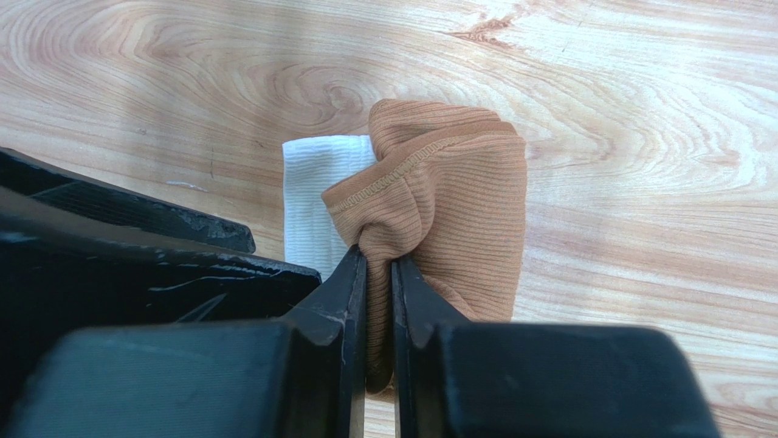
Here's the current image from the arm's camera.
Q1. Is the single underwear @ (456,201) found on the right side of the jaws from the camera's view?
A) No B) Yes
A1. B)

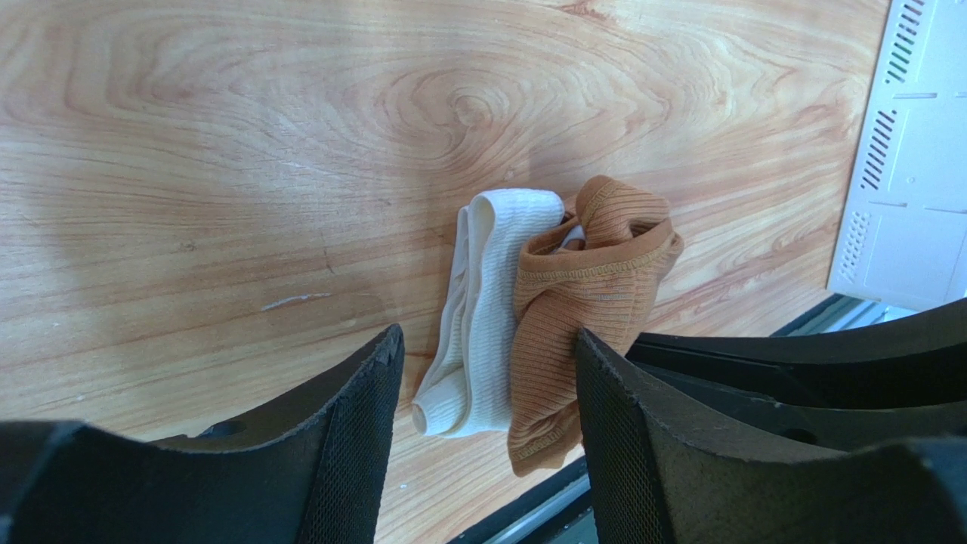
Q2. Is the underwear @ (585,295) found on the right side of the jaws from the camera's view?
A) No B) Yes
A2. B)

